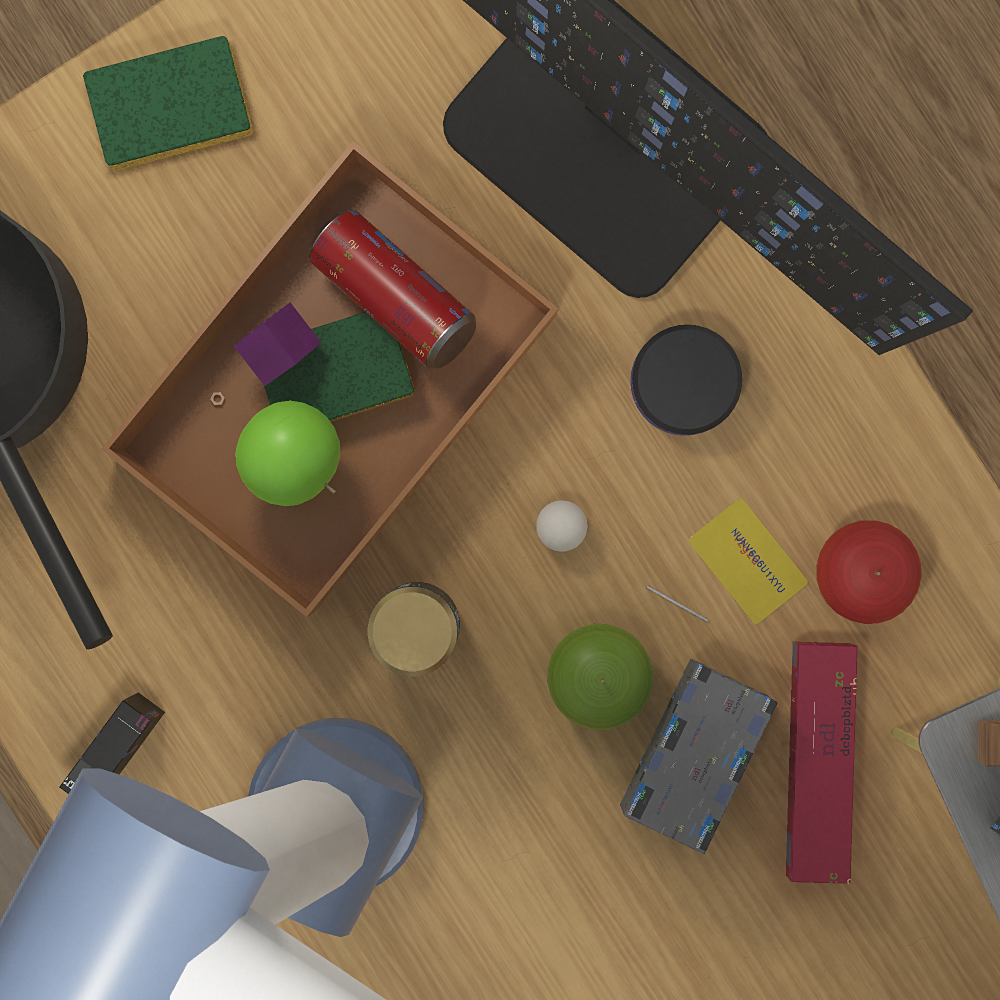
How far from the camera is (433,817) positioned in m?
1.86

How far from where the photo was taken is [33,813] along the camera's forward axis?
2472 mm

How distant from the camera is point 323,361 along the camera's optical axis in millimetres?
1823

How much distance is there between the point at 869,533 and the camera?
1801mm

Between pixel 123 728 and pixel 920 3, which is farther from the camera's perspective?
pixel 920 3

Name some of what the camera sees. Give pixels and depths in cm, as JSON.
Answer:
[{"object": "sponge", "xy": [168, 103], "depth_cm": 183.2}]

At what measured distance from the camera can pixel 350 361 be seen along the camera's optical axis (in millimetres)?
1823

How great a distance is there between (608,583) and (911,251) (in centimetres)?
77.3

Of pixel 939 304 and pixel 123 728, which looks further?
pixel 123 728

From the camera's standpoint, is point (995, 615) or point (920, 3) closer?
point (995, 615)

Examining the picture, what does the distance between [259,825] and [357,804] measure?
11.56 inches

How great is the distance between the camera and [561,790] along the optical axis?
1.86m

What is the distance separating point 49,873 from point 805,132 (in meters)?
1.56

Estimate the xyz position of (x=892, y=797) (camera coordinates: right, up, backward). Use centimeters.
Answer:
(30.8, -23.3, -186.2)

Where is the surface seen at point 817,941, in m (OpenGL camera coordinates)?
(0.249, -0.346, -1.862)

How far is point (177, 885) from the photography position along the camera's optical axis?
1.11 meters

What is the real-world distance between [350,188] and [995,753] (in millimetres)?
661

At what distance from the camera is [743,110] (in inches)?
73.09
